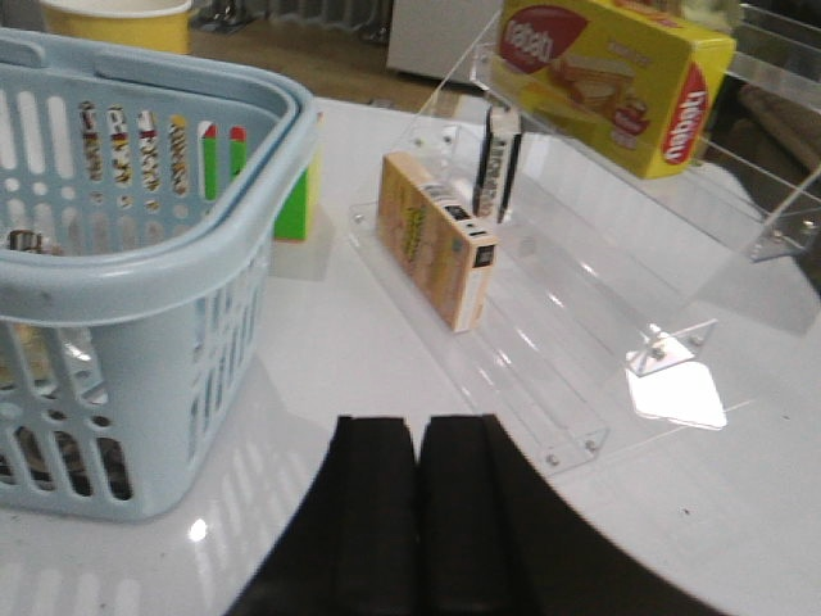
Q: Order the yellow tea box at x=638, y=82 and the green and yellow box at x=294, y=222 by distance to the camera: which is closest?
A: Weighing the yellow tea box at x=638, y=82 against the green and yellow box at x=294, y=222 for camera distance, the nearer is the yellow tea box.
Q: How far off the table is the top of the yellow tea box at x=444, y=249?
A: Measured up from the table, the highest point of the yellow tea box at x=444, y=249 is at 8.8 centimetres.
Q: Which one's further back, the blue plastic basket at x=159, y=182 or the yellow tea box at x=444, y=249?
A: Between the yellow tea box at x=444, y=249 and the blue plastic basket at x=159, y=182, the one that lies farther from the camera is the yellow tea box.
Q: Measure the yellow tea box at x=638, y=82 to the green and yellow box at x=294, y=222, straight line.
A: Going straight from the yellow tea box at x=638, y=82 to the green and yellow box at x=294, y=222 covers 30.6 centimetres.
